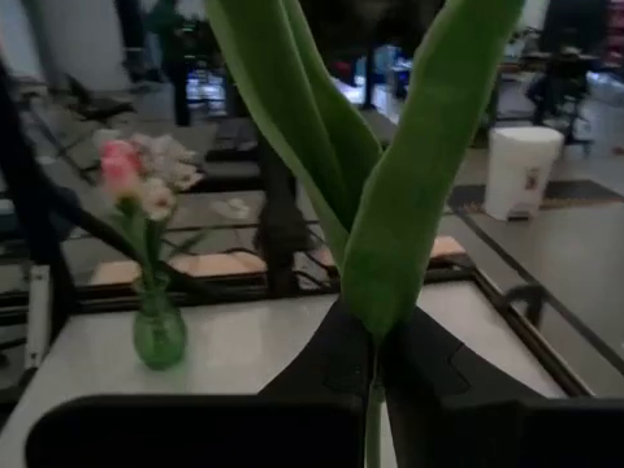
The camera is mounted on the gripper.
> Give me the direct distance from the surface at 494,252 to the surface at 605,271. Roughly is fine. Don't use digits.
two feet
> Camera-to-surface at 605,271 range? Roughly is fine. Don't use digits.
eight feet
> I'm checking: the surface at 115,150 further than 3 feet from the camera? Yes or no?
no
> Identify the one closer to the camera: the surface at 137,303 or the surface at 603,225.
the surface at 137,303
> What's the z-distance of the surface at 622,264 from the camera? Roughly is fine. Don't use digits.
eight feet
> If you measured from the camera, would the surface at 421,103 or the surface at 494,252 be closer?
the surface at 421,103
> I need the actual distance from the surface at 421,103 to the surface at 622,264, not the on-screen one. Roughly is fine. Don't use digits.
ten feet
